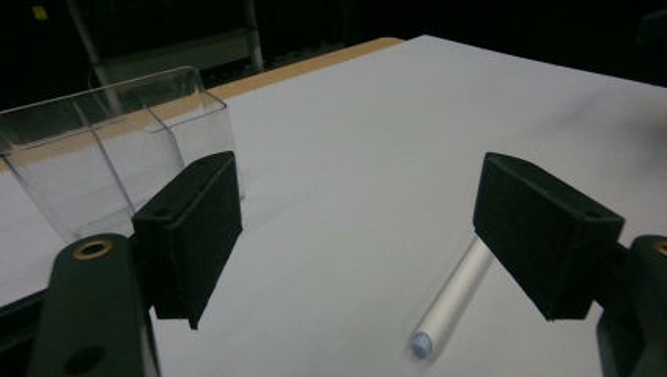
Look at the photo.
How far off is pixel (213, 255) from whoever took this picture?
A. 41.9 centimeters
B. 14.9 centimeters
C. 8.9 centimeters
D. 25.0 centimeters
C
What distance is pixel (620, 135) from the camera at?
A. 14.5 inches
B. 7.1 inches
A
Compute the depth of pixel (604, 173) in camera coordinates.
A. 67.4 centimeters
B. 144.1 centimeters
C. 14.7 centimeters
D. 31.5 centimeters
D
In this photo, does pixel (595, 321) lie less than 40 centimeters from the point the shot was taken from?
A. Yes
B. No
A
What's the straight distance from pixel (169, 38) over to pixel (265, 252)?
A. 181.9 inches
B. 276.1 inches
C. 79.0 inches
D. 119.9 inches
C
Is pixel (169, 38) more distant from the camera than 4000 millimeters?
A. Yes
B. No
B
